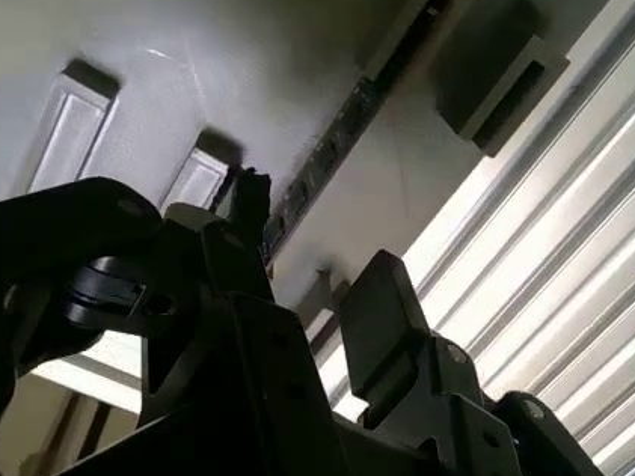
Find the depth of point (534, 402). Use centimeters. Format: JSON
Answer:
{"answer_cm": 11.5}
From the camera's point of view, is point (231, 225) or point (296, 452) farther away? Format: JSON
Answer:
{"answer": "point (231, 225)"}
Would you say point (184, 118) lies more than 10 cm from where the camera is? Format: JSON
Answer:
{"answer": true}
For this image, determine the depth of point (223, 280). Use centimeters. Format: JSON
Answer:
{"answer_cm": 10.2}
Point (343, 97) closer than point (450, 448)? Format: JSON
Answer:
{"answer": false}
